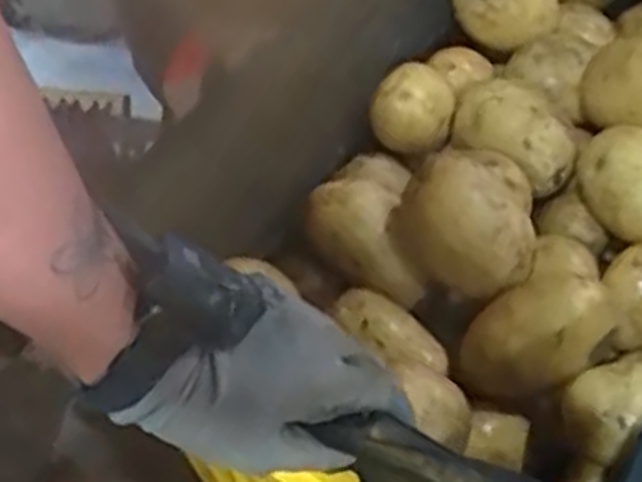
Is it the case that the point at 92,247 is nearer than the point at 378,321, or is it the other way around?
the point at 92,247

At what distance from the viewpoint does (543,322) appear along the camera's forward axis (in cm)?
59.9

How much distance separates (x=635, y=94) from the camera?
27.18 inches

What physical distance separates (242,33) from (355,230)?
393 millimetres

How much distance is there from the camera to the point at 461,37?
0.83 metres

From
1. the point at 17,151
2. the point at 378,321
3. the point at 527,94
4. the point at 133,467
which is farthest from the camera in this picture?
the point at 133,467

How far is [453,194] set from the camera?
0.63 meters

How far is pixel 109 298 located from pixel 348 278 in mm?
270

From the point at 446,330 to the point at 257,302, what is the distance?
0.22m

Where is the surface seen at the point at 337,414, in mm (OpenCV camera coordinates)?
(9, 90, 486)

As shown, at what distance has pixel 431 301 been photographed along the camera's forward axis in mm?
675

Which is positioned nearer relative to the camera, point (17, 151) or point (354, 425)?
point (17, 151)

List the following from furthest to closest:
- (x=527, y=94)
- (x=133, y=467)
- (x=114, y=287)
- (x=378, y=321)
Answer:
(x=133, y=467) > (x=527, y=94) > (x=378, y=321) > (x=114, y=287)

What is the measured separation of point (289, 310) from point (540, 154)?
0.927 ft

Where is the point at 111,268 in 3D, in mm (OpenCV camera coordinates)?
(-97, 13, 452)

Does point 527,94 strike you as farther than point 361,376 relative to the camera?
Yes

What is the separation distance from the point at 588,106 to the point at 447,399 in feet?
1.00

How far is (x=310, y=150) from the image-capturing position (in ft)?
2.70

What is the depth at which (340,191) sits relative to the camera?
0.68 m

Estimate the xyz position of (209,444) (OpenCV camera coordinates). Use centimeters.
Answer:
(-5.6, 10.3, 48.2)

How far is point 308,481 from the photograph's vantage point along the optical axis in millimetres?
671

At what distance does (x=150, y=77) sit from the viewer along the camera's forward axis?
3.516ft

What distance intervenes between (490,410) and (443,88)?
0.916ft
